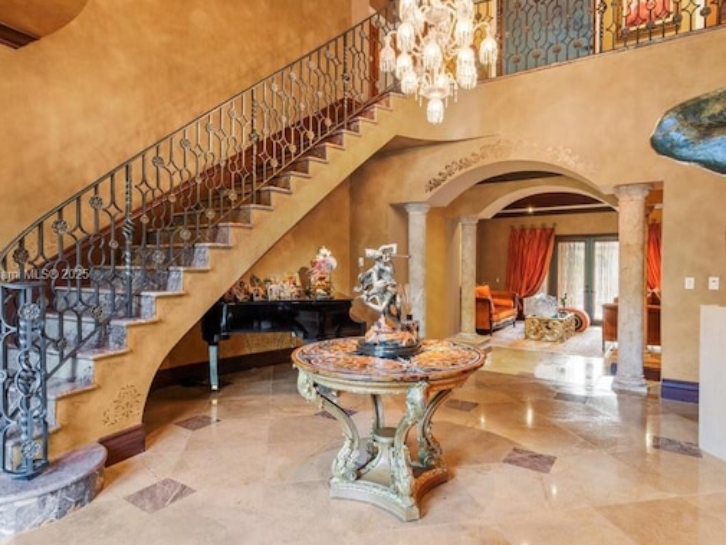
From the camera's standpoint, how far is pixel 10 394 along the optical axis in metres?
2.80

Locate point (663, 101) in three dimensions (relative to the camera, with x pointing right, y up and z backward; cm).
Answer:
(295, 168, -441)

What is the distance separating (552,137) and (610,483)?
3.69m

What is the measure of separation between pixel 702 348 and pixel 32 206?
5192 mm

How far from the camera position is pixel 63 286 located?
143 inches

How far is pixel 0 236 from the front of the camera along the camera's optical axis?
137 inches

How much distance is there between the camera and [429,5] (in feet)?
11.4

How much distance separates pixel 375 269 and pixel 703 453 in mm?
2580

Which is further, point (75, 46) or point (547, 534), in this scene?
point (75, 46)

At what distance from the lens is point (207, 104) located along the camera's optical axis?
4.98m

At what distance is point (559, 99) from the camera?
493 cm

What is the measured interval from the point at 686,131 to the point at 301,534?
2.20 metres

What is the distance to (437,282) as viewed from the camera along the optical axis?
7441mm

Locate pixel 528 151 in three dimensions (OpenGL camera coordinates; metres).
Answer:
(1.88, 1.37, -5.12)

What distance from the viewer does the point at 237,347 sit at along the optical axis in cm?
550

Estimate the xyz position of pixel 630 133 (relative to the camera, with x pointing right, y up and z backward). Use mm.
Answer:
(2710, 1410, -4552)

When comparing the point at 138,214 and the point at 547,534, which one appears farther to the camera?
the point at 138,214

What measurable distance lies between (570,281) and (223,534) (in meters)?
11.1

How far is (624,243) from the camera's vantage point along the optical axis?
4.73 meters

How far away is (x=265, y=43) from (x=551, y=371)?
5362mm

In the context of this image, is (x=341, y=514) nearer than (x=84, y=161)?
Yes

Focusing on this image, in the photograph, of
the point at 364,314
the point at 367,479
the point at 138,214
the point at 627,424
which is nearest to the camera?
the point at 367,479

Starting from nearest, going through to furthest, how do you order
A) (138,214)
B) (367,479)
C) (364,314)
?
1. (367,479)
2. (138,214)
3. (364,314)
